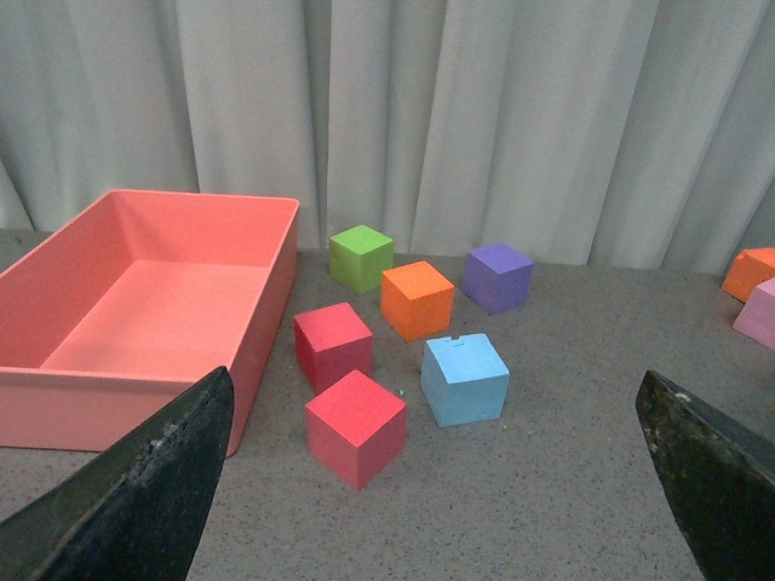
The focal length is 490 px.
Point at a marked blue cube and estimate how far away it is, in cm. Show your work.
Pixel: (464, 375)
Opposite edges: (460, 337), (470, 421)
Apparent size = √((470 − 460)² + (421 − 337)²) = 85 px
True size ≈ 7.8 cm
Distance from the camera = focal length × true size ÷ apparent size = 490 × 7.8 ÷ 85 = 45.0 cm
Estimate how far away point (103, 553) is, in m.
0.06
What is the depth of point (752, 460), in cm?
7.2
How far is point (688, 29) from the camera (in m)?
0.56
